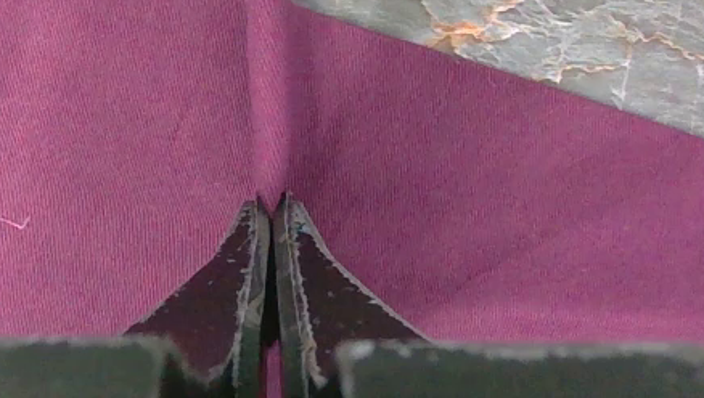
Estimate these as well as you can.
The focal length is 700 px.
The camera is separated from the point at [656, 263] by 7 inches.
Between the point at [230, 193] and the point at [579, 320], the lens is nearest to the point at [230, 193].
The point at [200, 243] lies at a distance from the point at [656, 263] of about 4 inches.
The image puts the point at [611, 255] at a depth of 7 inches.
